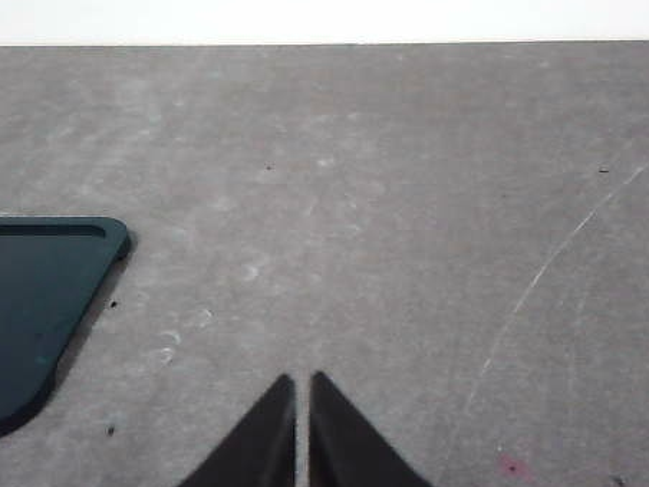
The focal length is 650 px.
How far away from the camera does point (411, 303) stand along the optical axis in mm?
323

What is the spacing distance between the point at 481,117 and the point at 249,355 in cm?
30.8

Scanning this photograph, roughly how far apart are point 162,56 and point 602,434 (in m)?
0.551

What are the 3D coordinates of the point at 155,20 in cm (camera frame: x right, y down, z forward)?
(-17.7, -23.4, 67.4)

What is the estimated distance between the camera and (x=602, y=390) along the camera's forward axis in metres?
0.275

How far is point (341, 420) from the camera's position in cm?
10.1

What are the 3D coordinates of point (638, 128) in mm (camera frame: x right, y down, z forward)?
(229, -84, 485)

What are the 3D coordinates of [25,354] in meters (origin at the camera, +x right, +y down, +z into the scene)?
(-0.137, 0.051, 0.292)

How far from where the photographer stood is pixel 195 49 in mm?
676

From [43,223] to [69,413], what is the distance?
0.504ft

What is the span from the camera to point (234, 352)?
29.6cm

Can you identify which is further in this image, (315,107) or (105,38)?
(105,38)

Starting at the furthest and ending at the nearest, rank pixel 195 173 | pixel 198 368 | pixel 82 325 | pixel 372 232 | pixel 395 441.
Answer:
pixel 195 173
pixel 372 232
pixel 82 325
pixel 198 368
pixel 395 441

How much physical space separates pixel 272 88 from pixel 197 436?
1.265 feet

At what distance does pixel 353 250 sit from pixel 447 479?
151mm

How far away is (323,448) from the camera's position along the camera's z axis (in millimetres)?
97

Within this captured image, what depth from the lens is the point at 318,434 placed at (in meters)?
0.100

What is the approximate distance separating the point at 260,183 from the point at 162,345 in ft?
0.526

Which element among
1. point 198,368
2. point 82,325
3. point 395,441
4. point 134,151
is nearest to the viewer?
point 395,441

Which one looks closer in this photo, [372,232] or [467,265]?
[467,265]

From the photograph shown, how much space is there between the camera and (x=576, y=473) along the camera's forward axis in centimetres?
24.1

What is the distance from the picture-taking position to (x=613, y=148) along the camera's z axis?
1.505 feet

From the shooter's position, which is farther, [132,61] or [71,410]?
[132,61]
